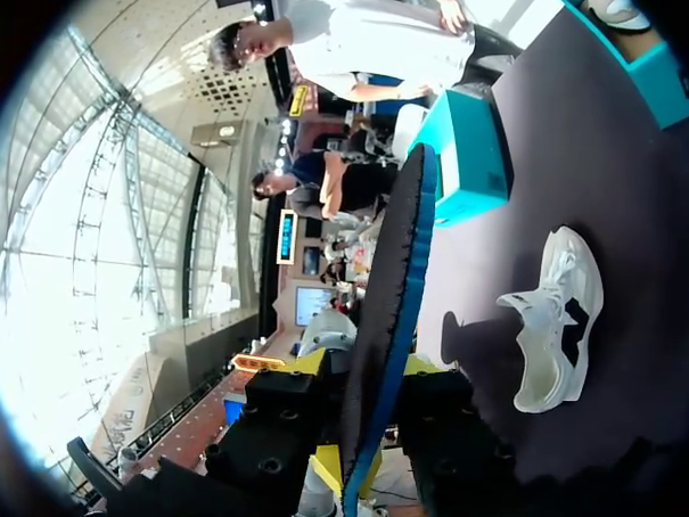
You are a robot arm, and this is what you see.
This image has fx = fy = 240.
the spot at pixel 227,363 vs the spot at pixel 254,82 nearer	The spot at pixel 254,82
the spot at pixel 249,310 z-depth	22.3 ft
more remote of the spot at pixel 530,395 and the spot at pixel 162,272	The spot at pixel 162,272
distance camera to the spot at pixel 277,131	18.6 ft
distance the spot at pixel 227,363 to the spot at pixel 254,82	23.5 ft
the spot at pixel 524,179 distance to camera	1.3 ft
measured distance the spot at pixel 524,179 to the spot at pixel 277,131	21.6 ft
